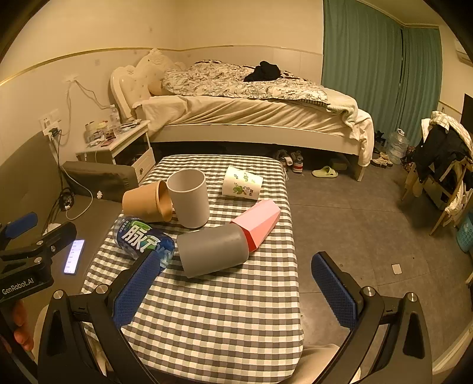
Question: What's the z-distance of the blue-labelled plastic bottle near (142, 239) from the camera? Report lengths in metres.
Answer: Roughly 0.255 m from the viewpoint.

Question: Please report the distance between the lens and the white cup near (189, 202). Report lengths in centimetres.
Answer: That's 30.6 cm.

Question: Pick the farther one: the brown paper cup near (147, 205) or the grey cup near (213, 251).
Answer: That would be the brown paper cup.

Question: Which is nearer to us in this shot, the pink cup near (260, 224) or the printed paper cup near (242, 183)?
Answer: The pink cup is the nearer one.

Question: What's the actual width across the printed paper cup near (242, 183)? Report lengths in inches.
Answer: About 3.2 in, judging by the image.

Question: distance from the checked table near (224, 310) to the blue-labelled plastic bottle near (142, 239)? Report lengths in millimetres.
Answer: 167 mm

